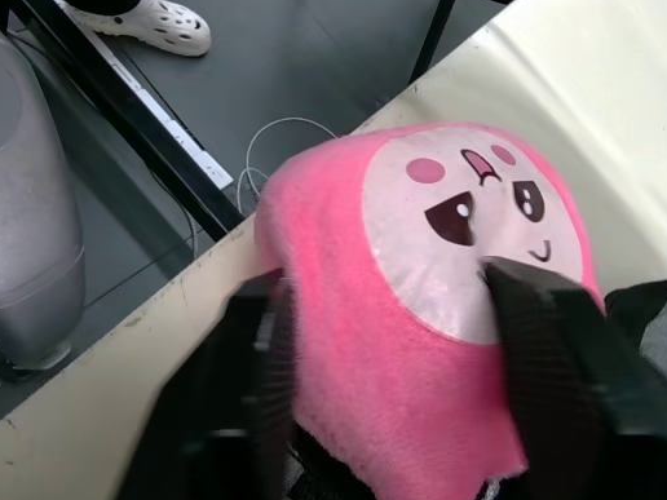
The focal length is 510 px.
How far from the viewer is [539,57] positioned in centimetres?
24.4

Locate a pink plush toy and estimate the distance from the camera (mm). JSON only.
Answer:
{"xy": [434, 283], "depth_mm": 93}

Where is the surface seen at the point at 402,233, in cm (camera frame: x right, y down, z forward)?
(1.4, -0.3, 9.8)

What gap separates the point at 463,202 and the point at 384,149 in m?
0.02

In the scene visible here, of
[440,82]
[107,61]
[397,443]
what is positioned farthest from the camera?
[107,61]

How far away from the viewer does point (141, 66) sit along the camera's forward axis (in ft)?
3.27

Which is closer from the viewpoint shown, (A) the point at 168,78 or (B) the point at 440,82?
(B) the point at 440,82

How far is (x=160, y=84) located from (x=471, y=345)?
3.447ft

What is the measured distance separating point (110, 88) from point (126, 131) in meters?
0.08

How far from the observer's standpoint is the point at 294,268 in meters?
0.10

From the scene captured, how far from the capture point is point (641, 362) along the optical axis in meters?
0.06

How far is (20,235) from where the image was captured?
293mm

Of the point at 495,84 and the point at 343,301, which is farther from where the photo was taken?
the point at 495,84

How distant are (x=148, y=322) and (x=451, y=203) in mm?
74

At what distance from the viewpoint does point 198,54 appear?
1061 millimetres

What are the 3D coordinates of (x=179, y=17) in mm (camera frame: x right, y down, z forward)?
(-309, -467, 1005)

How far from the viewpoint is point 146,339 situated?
11.7 cm

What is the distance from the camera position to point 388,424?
0.09m
